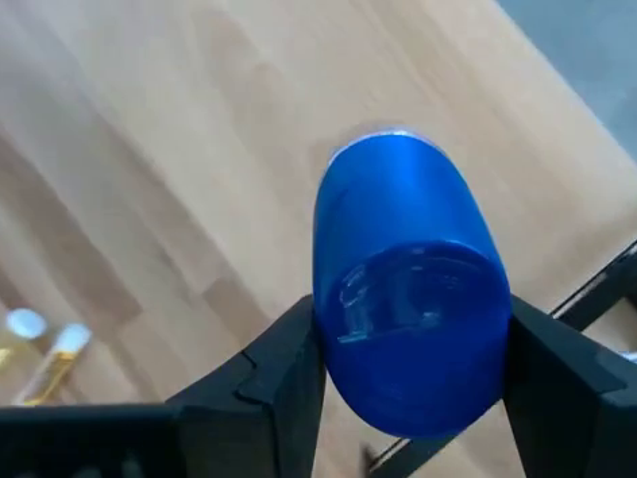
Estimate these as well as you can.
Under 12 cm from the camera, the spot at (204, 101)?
No
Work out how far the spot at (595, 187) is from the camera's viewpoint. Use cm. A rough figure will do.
21
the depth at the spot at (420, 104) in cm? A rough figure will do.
22
